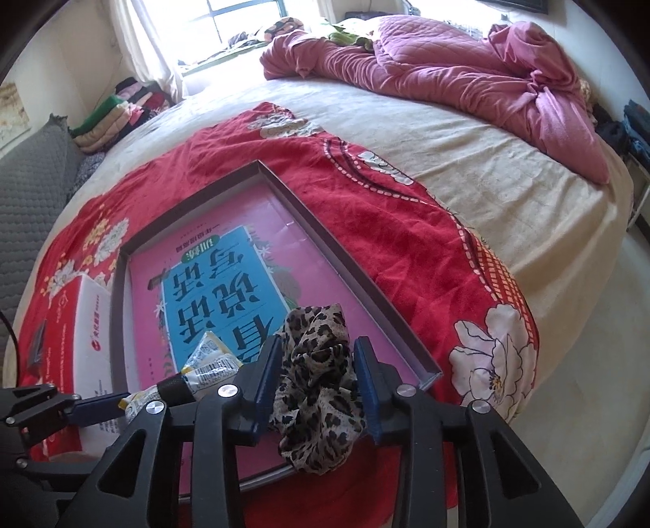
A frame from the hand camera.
more distant: pixel 510,371 or pixel 248,404 - pixel 510,371
pixel 301,431 depth beyond pixel 368,391 - 25mm
pixel 445,106 depth estimate - 389mm
pixel 216,403 depth estimate - 70mm
